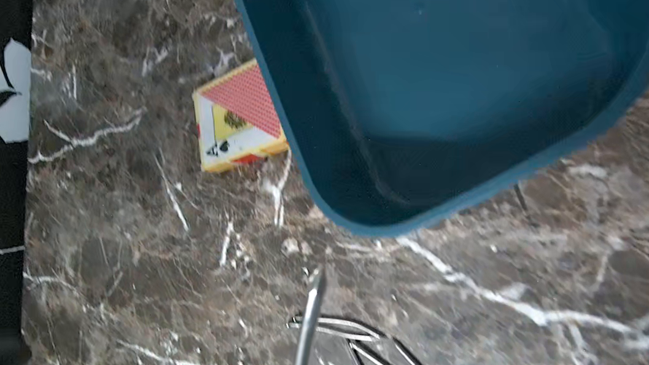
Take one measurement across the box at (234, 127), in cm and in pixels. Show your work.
Physical size ≈ 7.1 cm
Edge pixels: (217, 78), (247, 163)
Size in the image = sqrt((247 - 217)^2 + (163 - 78)^2) = 90 px
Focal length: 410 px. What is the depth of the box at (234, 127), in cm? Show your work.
Distance from the camera = focal length * physical size / size in the image = 410 * 7.1 / 90 = 32.3 cm
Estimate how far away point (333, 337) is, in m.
0.30
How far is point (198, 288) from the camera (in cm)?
39.1
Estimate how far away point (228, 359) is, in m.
0.37
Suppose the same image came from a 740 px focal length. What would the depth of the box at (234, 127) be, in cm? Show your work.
Distance from the camera = focal length * physical size / size in the image = 740 * 7.1 / 90 = 58.4 cm
